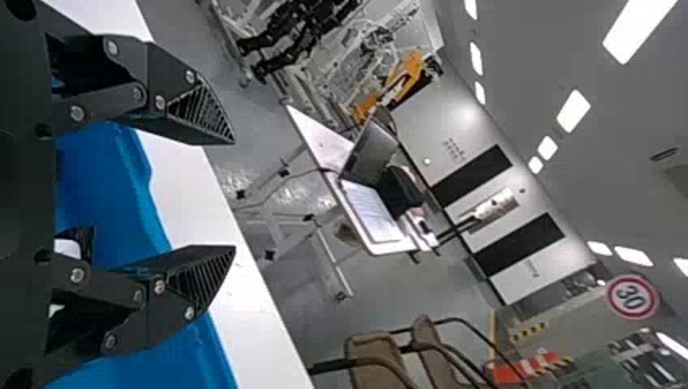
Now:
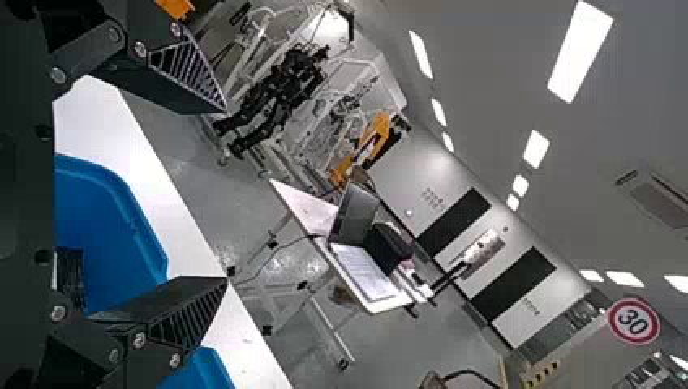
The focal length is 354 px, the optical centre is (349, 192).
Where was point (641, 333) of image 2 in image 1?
[636, 308]
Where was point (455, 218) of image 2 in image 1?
[473, 172]
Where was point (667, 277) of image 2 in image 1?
[676, 261]
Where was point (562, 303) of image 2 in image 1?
[563, 270]
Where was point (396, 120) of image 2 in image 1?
[429, 62]
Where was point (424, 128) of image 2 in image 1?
[457, 75]
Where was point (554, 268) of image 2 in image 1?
[562, 235]
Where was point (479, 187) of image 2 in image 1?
[503, 144]
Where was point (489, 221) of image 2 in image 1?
[507, 180]
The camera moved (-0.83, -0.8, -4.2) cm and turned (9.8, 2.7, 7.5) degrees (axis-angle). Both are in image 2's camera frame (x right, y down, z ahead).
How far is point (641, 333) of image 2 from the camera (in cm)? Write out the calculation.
Same point in image 1: (636, 308)
Lens distortion: small
With the camera's turn undone = (636, 308) rotated by (-9.8, -2.7, -7.5) degrees = (643, 334)
Parallax in x = 643 - 641 = 2 px, too small to triangulate
Estimated depth ≈ 373.5 cm
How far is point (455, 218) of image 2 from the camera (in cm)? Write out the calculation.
Same point in image 1: (473, 172)
Lens distortion: small
With the camera's turn undone = (473, 172) rotated by (-9.8, -2.7, -7.5) degrees = (455, 218)
Parallax in x = 455 - 455 = 0 px, too small to triangulate
Estimated depth ≈ 809.1 cm
